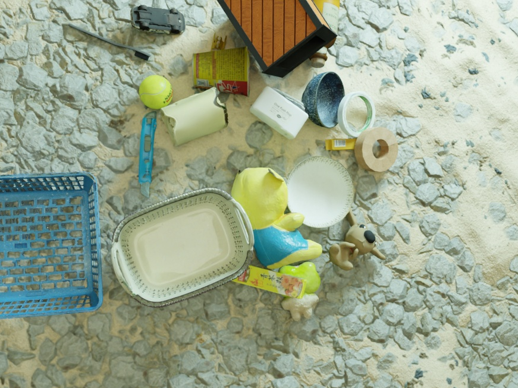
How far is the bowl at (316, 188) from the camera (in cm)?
112.1
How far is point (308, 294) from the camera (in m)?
1.09
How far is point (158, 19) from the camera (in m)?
1.07
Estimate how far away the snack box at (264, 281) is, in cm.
108.8
